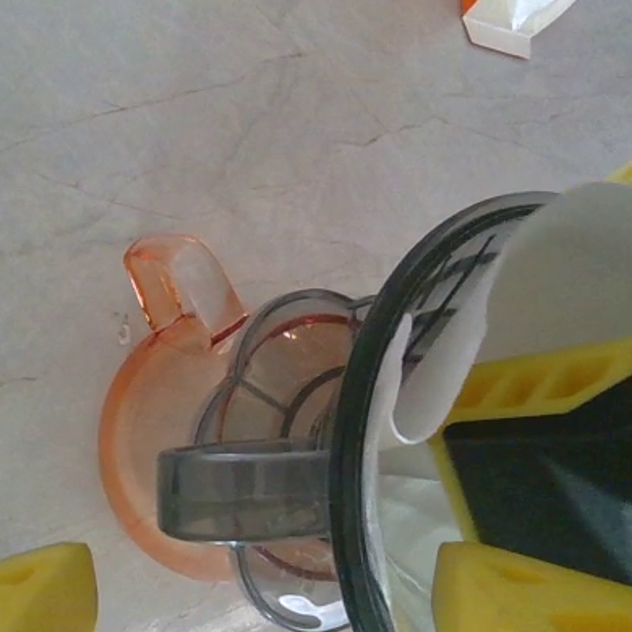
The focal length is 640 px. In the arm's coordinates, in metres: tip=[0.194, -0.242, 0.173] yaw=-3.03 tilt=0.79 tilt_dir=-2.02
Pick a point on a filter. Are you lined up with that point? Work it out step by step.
Filter: at (593, 286)
Spot straight below the gripper: (199, 554)
Offset right in the image ≈ 0.069 m
Offset up in the image ≈ 0.050 m
Image right, in the arm's axes = (cos(yaw), sin(yaw)) = (cos(-3.03), sin(-3.03)) = (-0.994, -0.111)
Image up, in the arm's axes = (-sin(yaw), cos(yaw)) = (0.111, -0.994)
Move = offset right × image right + offset up × image up = 0.069 × (-0.994, -0.111) + 0.050 × (0.111, -0.994) = (-0.063, -0.057) m
Target = tip + move = (0.194, -0.242) + (-0.063, -0.057) = (0.131, -0.299) m
Length of the move = √((-0.063)² + (-0.057)²) = 0.085 m
Lined up (within 0.02 m)? 0.085 ≥ 0.02, so no
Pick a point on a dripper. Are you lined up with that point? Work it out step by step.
Dripper: at (253, 498)
Spot straight below the gripper: (199, 554)
Offset right in the image ≈ 0.007 m
Offset up in the image ≈ 0.009 m
Image right, in the arm's axes = (cos(yaw), sin(yaw)) = (cos(-3.03), sin(-3.03)) = (-0.994, -0.111)
Image up, in the arm's axes = (-sin(yaw), cos(yaw)) = (0.111, -0.994)
Move = offset right × image right + offset up × image up = 0.007 × (-0.994, -0.111) + 0.009 × (0.111, -0.994) = (-0.006, -0.010) m
Target = tip + move = (0.194, -0.242) + (-0.006, -0.010) = (0.188, -0.252) m
Length of the move = √((-0.006)² + (-0.010)²) = 0.012 m
Lined up (within 0.02 m)? 0.012 < 0.02, so yes
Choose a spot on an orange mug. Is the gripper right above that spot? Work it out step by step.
Orange mug: at (140, 448)
Spot straight below the gripper: (199, 554)
Offset right in the image ≈ 0.029 m (measured in the arm's xy plane; from this camera angle, the point appears left of the landing spot)
Offset up in the image ≈ 0.021 m
Image right, in the arm's axes = (cos(yaw), sin(yaw)) = (cos(-3.03), sin(-3.03)) = (-0.994, -0.111)
Image up, in the arm's axes = (-sin(yaw), cos(yaw)) = (0.111, -0.994)
Move = offset right × image right + offset up × image up = 0.029 × (-0.994, -0.111) + 0.021 × (0.111, -0.994) = (-0.026, -0.024) m
Target = tip + move = (0.194, -0.242) + (-0.026, -0.024) = (0.168, -0.266) m
Length of the move = √((-0.026)² + (-0.024)²) = 0.035 m
Lined up (within 0.02 m)? 0.035 ≥ 0.02, so no
